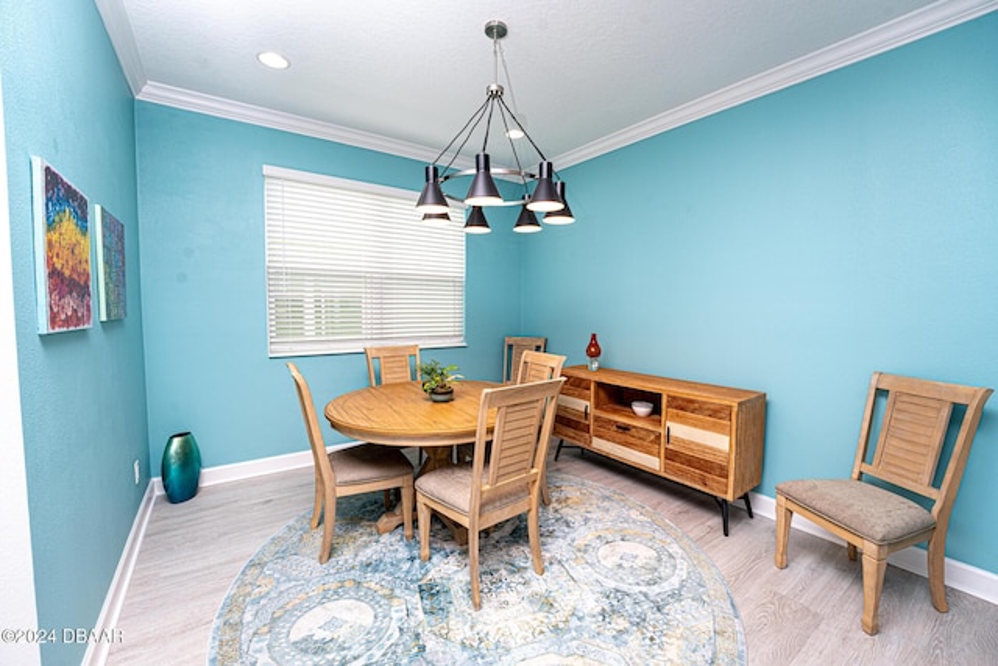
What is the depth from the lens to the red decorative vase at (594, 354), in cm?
352.4
